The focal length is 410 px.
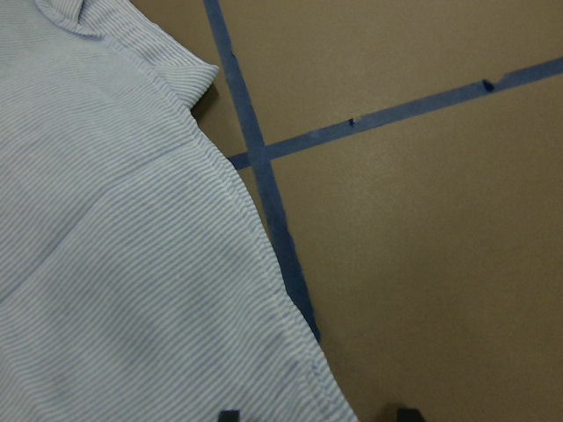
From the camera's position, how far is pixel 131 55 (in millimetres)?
242

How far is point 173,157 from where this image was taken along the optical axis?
0.628ft

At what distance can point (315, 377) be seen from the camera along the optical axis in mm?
151

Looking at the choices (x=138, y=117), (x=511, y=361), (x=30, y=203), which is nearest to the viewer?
(x=511, y=361)

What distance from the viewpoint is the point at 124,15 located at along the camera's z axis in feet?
0.904

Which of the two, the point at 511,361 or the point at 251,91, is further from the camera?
the point at 251,91

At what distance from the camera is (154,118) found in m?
0.204

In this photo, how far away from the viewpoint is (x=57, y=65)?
0.765ft

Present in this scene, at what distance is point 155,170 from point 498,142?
0.535 feet

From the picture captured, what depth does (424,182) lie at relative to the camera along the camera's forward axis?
0.189 m

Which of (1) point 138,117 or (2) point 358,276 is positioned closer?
(2) point 358,276

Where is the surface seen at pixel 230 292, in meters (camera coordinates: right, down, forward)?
(-0.022, 0.035, 0.171)

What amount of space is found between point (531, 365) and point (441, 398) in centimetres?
3.6

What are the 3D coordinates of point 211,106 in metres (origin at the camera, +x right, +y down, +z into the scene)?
(-0.040, -0.058, 0.231)

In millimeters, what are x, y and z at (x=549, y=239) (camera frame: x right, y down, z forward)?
(112, 13, 171)

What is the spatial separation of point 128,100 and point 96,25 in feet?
0.324

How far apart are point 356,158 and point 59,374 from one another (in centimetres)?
16.0

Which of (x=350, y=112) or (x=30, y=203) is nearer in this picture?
(x=30, y=203)

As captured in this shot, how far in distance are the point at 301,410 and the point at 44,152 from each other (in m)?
0.161

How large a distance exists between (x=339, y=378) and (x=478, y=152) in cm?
12.3

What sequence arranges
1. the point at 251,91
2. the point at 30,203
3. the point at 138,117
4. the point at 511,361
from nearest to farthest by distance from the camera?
the point at 511,361, the point at 30,203, the point at 138,117, the point at 251,91

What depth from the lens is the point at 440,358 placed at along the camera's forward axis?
0.515ft

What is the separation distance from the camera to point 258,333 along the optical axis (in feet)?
0.531
